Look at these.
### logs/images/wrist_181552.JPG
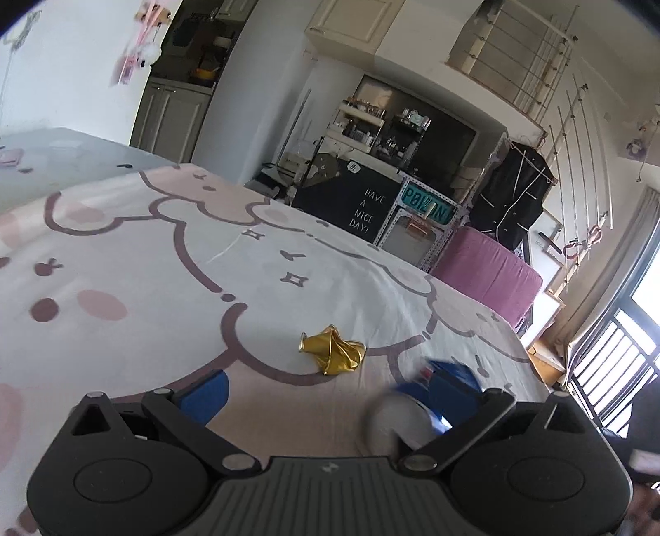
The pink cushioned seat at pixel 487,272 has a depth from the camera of 180.5 cm.
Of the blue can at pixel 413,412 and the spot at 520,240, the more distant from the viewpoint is the spot at 520,240.
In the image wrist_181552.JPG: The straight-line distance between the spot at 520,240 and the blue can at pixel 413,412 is 202.8 cm.
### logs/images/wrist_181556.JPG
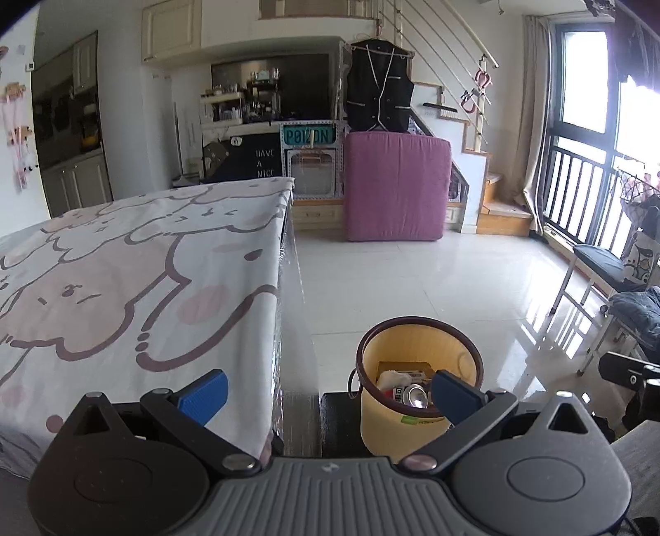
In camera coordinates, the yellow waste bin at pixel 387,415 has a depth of 51.1 cm.
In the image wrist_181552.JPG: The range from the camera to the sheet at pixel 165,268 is 26.7 cm.
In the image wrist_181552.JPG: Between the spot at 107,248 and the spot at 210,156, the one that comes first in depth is the spot at 107,248.
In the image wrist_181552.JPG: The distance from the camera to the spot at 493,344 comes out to 45.0 cm.
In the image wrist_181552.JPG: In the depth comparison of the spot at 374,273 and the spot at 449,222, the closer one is the spot at 374,273.
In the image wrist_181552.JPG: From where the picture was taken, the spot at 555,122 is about 144.7 cm away.
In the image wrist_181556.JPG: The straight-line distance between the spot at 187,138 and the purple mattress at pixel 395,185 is 185.0 cm.
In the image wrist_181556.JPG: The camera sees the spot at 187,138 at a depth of 224.1 cm.
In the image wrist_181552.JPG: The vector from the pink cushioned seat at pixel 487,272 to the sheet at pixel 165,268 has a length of 191.8 cm.
